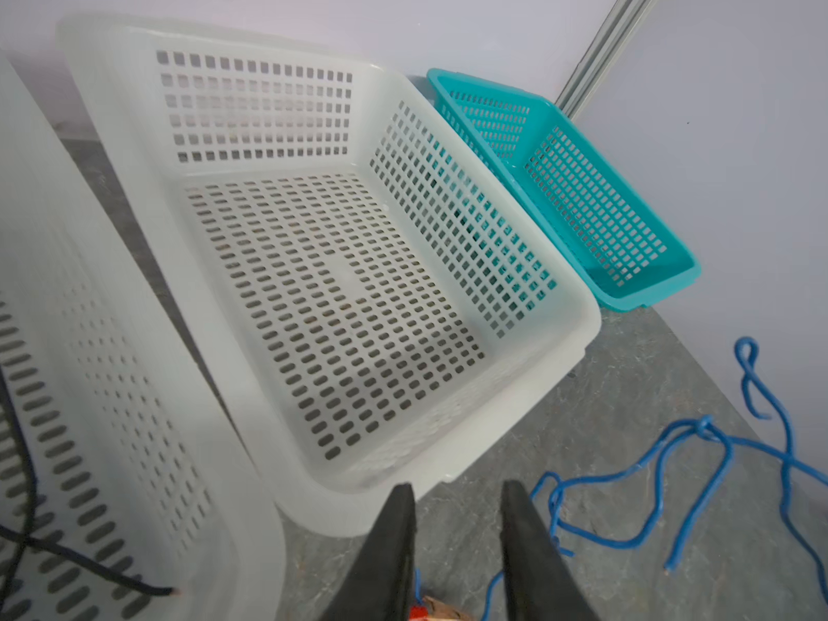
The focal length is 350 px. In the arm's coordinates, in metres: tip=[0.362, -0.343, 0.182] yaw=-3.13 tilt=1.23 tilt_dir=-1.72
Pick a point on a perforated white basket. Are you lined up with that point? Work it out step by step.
Perforated white basket: pixel (387, 311)
Where the gripper would land if it went straight down: (336, 580)
Gap right in the image ≈ 0.006 m
Gap up in the image ≈ 0.186 m
Image right, in the arm's axes = (cos(yaw), sin(yaw)) = (cos(-3.13), sin(-3.13)) = (-1.000, -0.012)
Image up, in the arm's axes = (-sin(yaw), cos(yaw)) = (0.012, -1.000)
Move = gap right × image right + gap up × image up = 0.006 × (-1.000, -0.012) + 0.186 × (0.012, -1.000) = (-0.004, -0.186) m
Goal = tip + move = (0.362, -0.343) + (-0.004, -0.186) = (0.358, -0.529) m
Distance to move = √((-0.004)² + (-0.186)²) = 0.186 m
Lined up (within 0.02 m)? 0.186 ≥ 0.02, so no
